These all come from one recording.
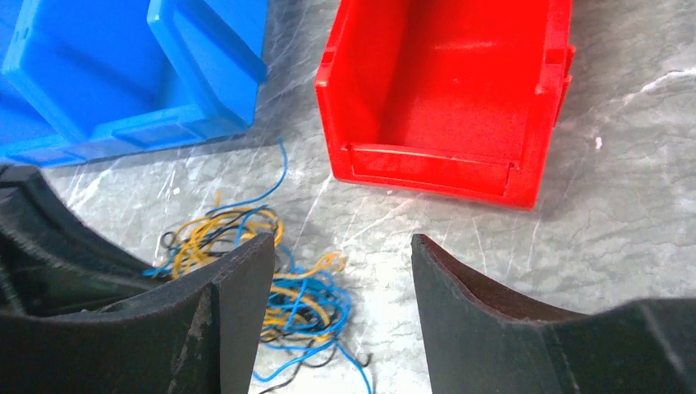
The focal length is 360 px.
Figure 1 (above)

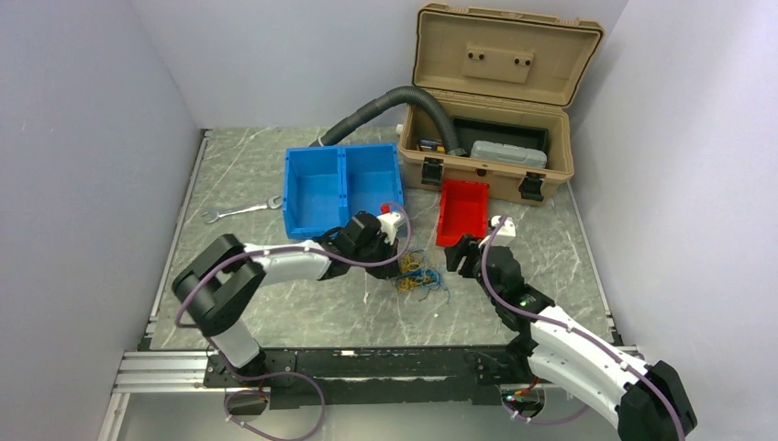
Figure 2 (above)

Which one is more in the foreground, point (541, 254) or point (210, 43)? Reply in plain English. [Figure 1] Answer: Should be point (541, 254).
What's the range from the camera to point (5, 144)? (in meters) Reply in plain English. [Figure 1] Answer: The camera is 0.367 metres from point (5, 144).
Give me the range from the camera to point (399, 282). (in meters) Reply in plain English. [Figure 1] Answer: About 0.230 metres.
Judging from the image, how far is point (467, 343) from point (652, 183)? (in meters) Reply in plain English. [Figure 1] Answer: About 0.188 metres apart.
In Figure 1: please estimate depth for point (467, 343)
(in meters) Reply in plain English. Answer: Approximately 0.074 metres.
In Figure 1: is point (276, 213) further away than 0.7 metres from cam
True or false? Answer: False
